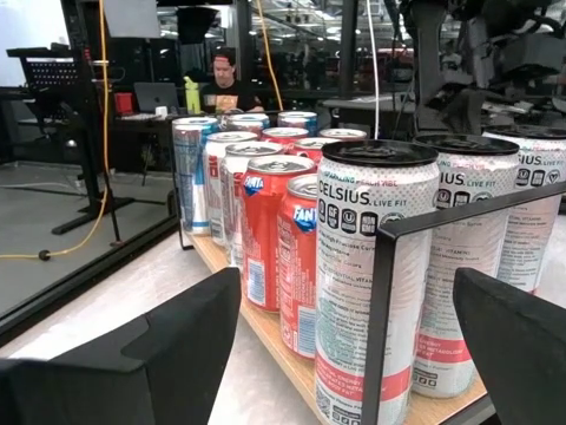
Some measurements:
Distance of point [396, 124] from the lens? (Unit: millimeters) 1019mm
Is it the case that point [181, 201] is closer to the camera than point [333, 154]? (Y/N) N
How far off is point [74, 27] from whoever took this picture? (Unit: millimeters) 1982mm
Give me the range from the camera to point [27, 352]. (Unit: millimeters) 347mm
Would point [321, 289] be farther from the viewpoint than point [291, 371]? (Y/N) N
